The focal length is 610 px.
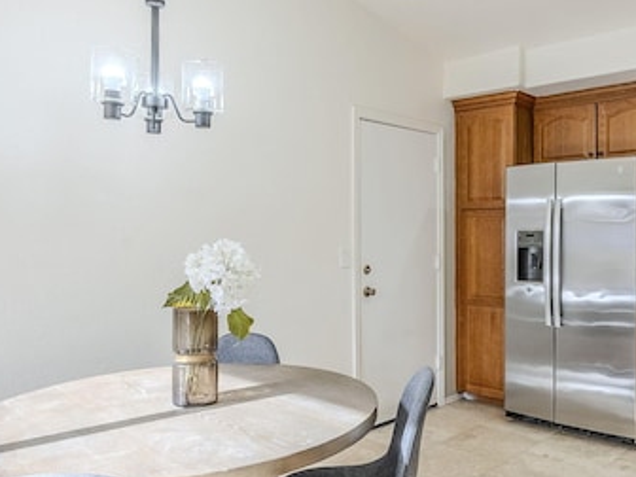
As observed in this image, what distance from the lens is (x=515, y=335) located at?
3.97 metres

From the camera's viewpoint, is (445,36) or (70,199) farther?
(445,36)

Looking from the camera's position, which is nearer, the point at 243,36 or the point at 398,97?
the point at 243,36

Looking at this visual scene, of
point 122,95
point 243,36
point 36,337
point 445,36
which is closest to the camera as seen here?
point 122,95

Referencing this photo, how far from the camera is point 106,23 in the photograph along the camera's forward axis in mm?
2818

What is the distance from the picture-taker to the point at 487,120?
432 centimetres

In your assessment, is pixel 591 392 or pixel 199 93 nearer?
pixel 199 93

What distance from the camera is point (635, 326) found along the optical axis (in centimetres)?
336

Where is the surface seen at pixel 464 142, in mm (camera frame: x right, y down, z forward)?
(1118, -723, 4467)

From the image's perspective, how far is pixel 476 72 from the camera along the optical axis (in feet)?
13.9

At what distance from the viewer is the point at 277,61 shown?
3.42 metres

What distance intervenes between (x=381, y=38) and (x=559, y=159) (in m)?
1.55

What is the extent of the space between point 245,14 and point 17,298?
1.77 meters

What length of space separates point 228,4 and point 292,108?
2.06 feet

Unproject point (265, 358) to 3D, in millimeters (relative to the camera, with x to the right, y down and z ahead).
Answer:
(-207, 506, 2614)

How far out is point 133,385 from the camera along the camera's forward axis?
2197mm

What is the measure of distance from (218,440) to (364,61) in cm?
285

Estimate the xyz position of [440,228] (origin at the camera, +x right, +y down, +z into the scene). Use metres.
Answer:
(0.91, -0.08, 4.38)

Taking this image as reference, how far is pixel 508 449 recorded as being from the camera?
3.49 m

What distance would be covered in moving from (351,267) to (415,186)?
0.84m

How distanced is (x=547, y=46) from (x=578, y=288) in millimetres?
1652

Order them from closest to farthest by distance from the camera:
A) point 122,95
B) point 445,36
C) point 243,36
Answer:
point 122,95 < point 243,36 < point 445,36

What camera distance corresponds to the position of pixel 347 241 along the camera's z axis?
12.3 feet
